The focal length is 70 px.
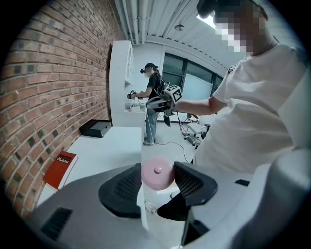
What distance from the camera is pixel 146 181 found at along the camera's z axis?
9.6cm

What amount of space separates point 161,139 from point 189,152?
735 mm

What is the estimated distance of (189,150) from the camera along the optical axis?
1613 mm

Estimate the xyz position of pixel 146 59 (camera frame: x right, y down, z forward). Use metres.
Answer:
(-0.302, -2.015, 1.753)

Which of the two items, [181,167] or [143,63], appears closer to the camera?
[181,167]

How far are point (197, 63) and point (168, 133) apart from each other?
120.16 inches

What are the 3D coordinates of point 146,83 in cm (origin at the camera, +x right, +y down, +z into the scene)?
(-31.2, -134.0, 208.7)

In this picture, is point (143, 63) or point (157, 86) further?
point (143, 63)

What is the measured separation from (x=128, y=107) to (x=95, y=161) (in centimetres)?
110.5

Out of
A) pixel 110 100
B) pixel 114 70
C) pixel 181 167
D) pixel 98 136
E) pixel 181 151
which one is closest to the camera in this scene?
pixel 181 167

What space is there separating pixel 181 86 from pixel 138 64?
1.736m

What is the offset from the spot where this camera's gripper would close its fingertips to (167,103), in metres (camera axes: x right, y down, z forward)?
(0.046, -0.171, 0.261)

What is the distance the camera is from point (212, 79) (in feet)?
8.650

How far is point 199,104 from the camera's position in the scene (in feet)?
1.219

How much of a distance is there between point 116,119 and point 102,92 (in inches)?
20.06

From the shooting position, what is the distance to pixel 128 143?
0.556 metres

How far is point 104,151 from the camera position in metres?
0.437

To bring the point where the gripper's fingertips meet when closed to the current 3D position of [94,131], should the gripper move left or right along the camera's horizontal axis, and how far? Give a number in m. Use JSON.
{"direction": "left", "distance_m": 0.536}

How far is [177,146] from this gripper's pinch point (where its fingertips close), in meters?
1.708

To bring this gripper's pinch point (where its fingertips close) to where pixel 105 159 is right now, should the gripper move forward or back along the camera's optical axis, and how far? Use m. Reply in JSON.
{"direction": "forward", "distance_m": 0.281}

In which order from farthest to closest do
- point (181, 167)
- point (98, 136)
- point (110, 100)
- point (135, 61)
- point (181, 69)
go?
point (181, 69)
point (135, 61)
point (110, 100)
point (98, 136)
point (181, 167)

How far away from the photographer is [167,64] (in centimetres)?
214.5

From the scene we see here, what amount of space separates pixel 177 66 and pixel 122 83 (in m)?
2.401

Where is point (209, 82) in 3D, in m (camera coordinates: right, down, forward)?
(2.449, -2.049, 2.687)

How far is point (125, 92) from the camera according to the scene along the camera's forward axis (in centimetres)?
162.1

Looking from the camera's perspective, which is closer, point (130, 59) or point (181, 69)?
point (130, 59)

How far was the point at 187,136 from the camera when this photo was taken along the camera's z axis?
203.5 centimetres
